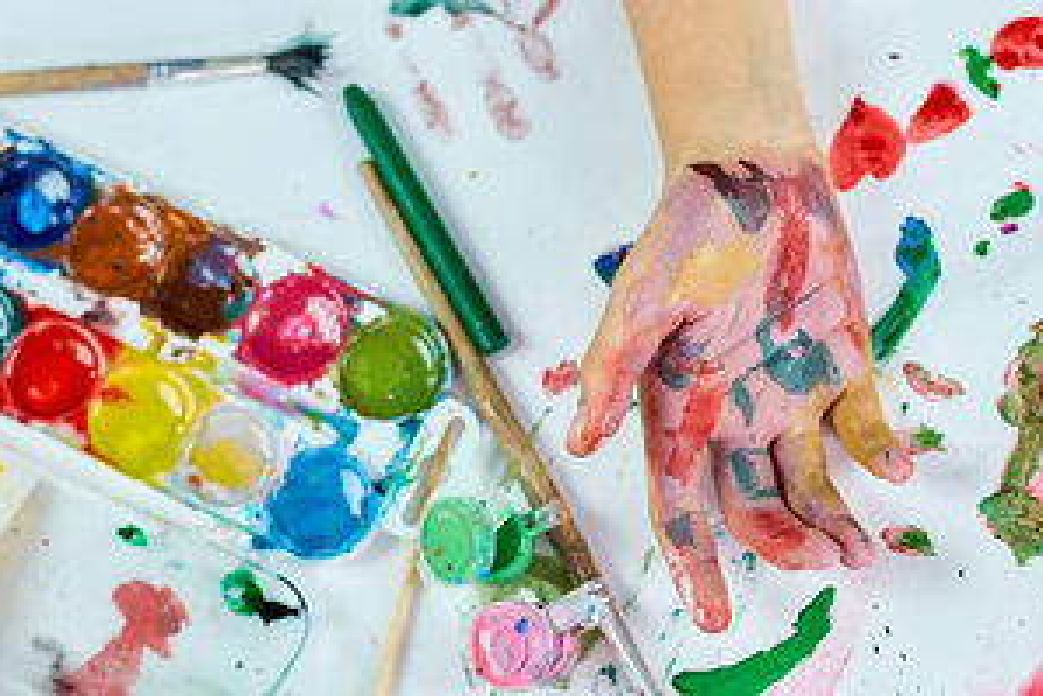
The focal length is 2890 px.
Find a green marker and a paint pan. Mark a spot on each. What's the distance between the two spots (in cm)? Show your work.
Green marker: at (425, 222), depth ≈ 89.9 cm
Paint pan: at (141, 330), depth ≈ 90.6 cm
Gap across the image ≈ 9.6 cm
Depth gap = 90.6 - 89.9 = 0.7 cm
Straight-line distance = √(gap across the image² + depth gap²) = √(9.6² + 0.7²) = 9.6 cm
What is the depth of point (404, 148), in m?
0.920
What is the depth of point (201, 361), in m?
0.903
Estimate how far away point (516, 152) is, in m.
0.914
